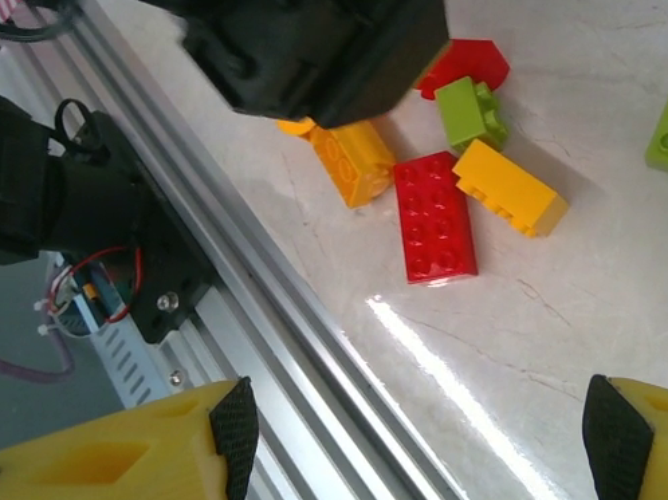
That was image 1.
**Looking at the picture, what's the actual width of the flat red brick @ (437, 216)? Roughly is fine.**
3 centimeters

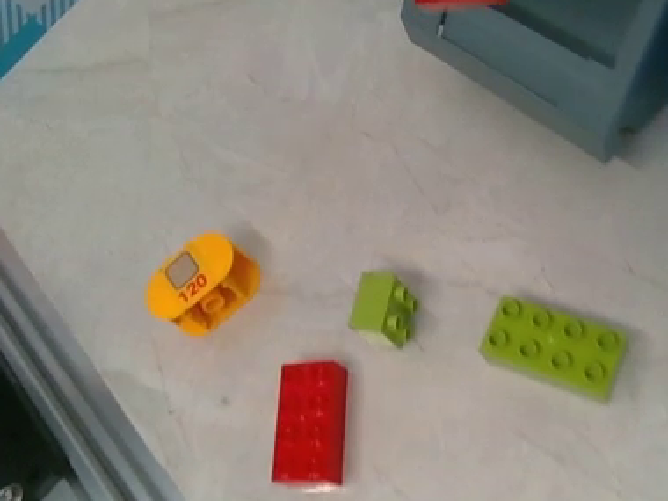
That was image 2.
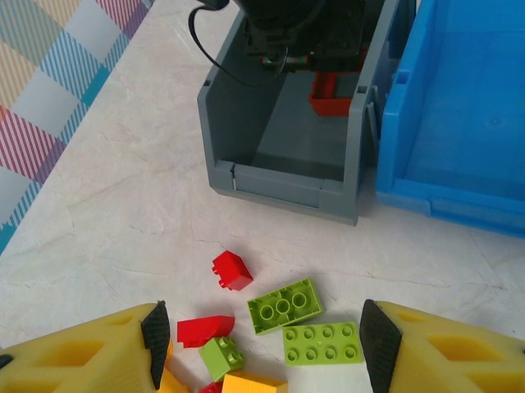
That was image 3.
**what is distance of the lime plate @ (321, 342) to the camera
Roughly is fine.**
27 centimeters

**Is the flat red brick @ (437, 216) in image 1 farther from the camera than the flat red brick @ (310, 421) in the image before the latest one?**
no

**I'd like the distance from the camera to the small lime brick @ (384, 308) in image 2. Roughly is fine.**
35 centimeters

